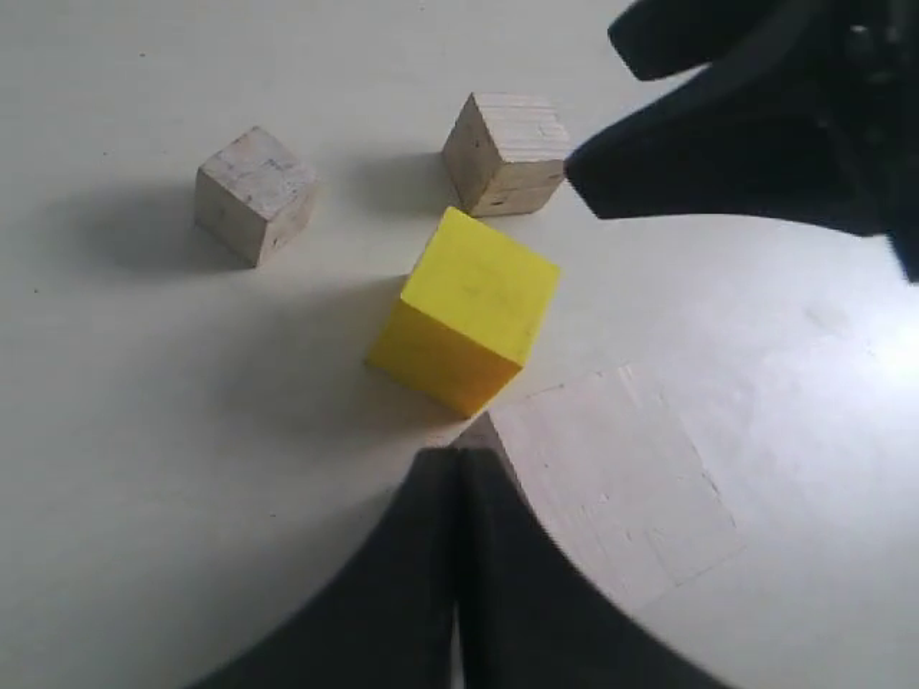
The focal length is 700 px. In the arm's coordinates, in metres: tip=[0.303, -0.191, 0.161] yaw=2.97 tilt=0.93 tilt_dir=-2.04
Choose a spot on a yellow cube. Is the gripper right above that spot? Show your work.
Yellow cube: at (461, 330)
Where the gripper would land: (287, 619)
Gap right in the image ≈ 0.047 m
Gap up in the image ≈ 0.102 m
Image right, in the arm's axes = (cos(yaw), sin(yaw)) = (cos(2.97), sin(2.97)) = (-0.985, 0.171)
Image up, in the arm's axes = (-sin(yaw), cos(yaw)) = (-0.171, -0.985)
Move = gap right × image right + gap up × image up = 0.047 × (-0.985, 0.171) + 0.102 × (-0.171, -0.985) = (-0.064, -0.092) m
Target = tip + move = (0.303, -0.191) + (-0.064, -0.092) = (0.239, -0.283) m
Distance to move = √((-0.064)² + (-0.092)²) = 0.112 m
Lined up (within 0.02 m)? 0.112 ≥ 0.02, so no
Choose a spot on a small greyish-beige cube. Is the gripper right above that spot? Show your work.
Small greyish-beige cube: at (253, 190)
Where the gripper would land: (287, 619)
Gap right in the image ≈ -0.040 m
Gap up in the image ≈ 0.169 m
Image right, in the arm's axes = (cos(yaw), sin(yaw)) = (cos(2.97), sin(2.97)) = (-0.985, 0.171)
Image up, in the arm's axes = (-sin(yaw), cos(yaw)) = (-0.171, -0.985)
Move = gap right × image right + gap up × image up = -0.040 × (-0.985, 0.171) + 0.169 × (-0.171, -0.985) = (0.011, -0.173) m
Target = tip + move = (0.303, -0.191) + (0.011, -0.173) = (0.314, -0.364) m
Distance to move = √(0.011² + (-0.173)²) = 0.173 m
Lined up (within 0.02 m)? 0.173 ≥ 0.02, so no
